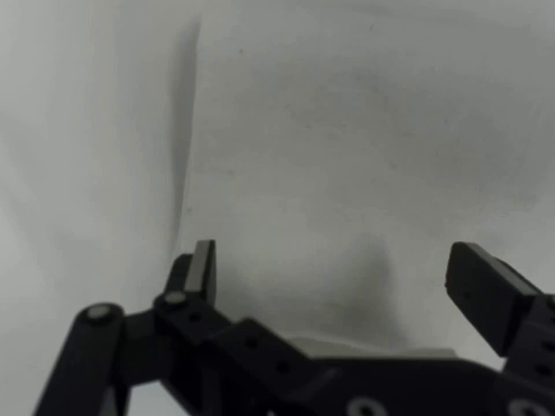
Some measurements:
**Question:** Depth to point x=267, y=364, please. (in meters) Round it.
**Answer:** Point x=267, y=364 is at a depth of 0.09 meters.

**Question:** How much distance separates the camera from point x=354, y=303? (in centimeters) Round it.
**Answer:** From where the picture was taken, point x=354, y=303 is about 22 centimeters away.

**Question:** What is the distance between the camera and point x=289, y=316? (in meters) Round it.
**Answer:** From the viewpoint of this photo, point x=289, y=316 is 0.22 meters away.

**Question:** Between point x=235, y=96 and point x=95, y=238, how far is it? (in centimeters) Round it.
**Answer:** Measured point to point, point x=95, y=238 and point x=235, y=96 are 10 centimeters apart.

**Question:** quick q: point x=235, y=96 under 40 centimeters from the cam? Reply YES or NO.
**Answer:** YES

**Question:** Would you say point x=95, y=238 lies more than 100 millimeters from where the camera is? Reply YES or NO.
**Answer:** YES

